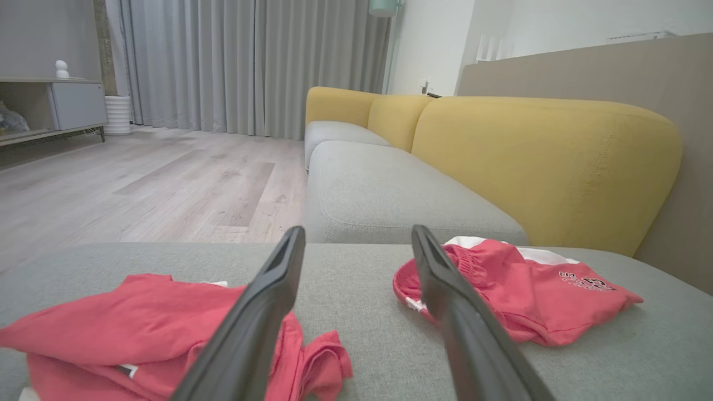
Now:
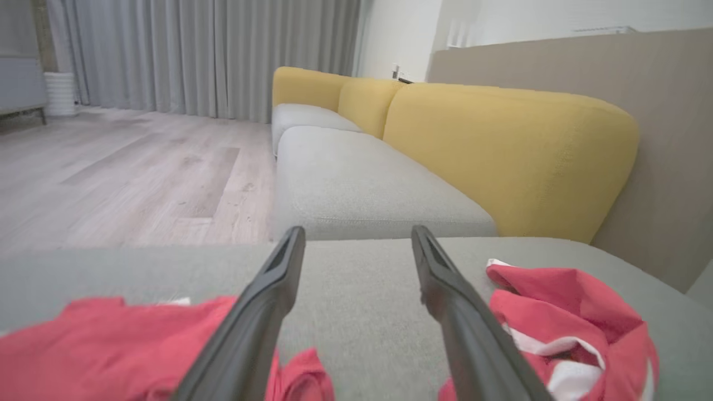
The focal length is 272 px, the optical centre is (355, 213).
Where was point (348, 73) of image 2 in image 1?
[378, 91]
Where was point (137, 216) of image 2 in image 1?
[181, 223]
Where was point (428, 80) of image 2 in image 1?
[457, 94]
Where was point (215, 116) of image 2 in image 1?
[253, 134]
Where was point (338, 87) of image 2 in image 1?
[368, 104]
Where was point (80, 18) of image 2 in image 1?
[137, 47]
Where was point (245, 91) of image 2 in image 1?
[281, 110]
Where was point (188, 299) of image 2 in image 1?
[225, 283]
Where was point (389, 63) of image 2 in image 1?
[419, 79]
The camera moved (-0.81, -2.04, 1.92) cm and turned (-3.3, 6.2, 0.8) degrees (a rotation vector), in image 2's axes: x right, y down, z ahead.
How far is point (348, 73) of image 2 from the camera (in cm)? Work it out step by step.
Match in image 1: (378, 91)
Lens distortion: small
With the camera's turn undone = (378, 91) rotated by (3.3, -6.2, -0.8) degrees = (347, 72)
Disparity in x = 347 - 348 = -1 px, too small to triangulate
Depth ≈ 338.6 cm
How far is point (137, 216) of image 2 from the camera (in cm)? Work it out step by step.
Match in image 1: (181, 223)
Lens distortion: small
With the camera's turn undone = (181, 223) rotated by (3.3, -6.2, -0.8) degrees = (136, 210)
Disparity in y = 210 - 216 = -6 px, too small to triangulate
Depth ≈ 107.3 cm
